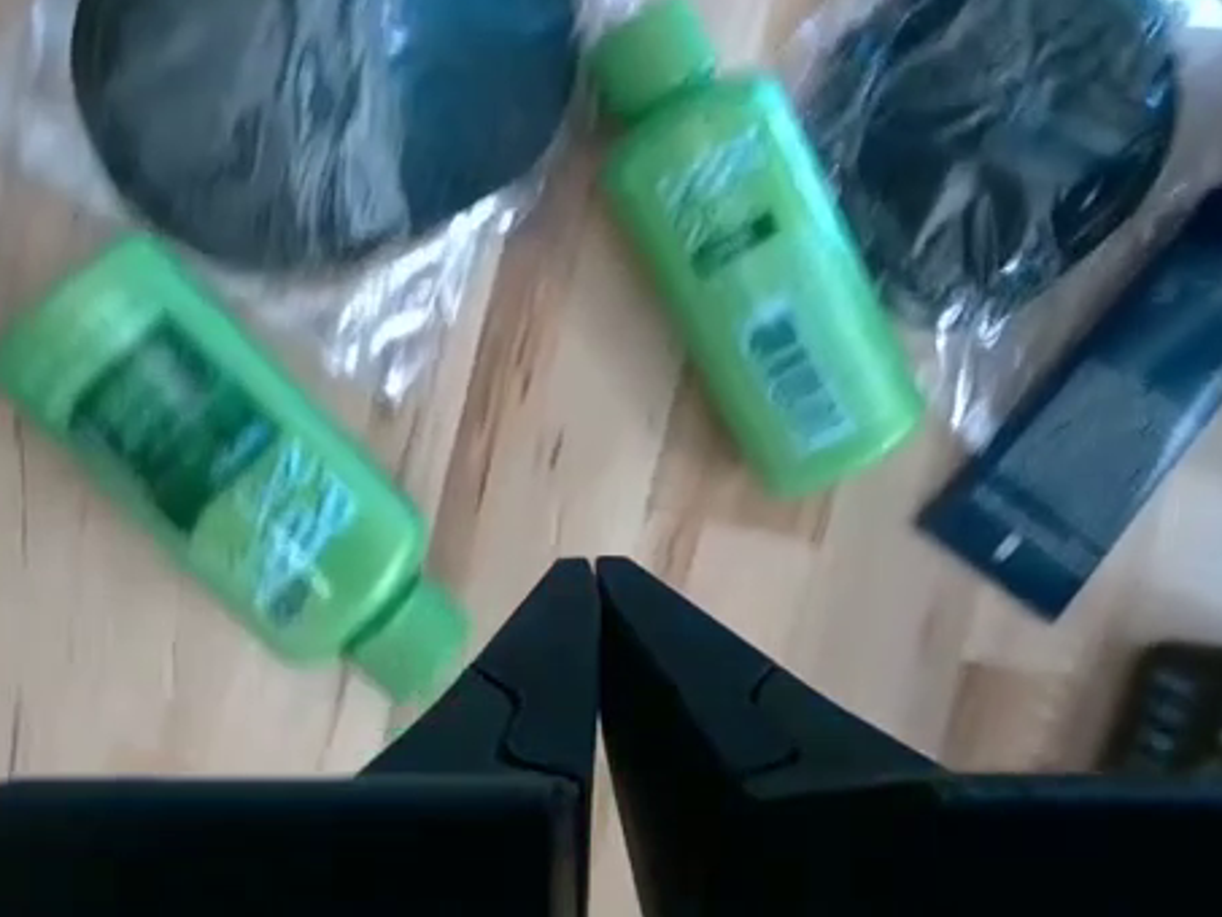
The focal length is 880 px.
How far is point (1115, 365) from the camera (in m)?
0.19
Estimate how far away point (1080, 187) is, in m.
0.20
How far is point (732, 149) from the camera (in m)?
0.17
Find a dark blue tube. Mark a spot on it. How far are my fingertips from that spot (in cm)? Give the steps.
Where the fingertips would meet: pixel (606, 586), depth: about 10.9 cm
Dark blue tube: pixel (1112, 395), depth: about 19.5 cm
Ahead = object depth - fingertip depth = 19.5 - 10.9 = 8.6 cm
Right of the fingertips: about 12.2 cm
Down from the fingertips: about -2.8 cm
Distance = sqrt(ahead^2 + right^2 + down^2) = sqrt(8.6^2 + 12.2^2 + (-2.8)^2) = 15.2 cm
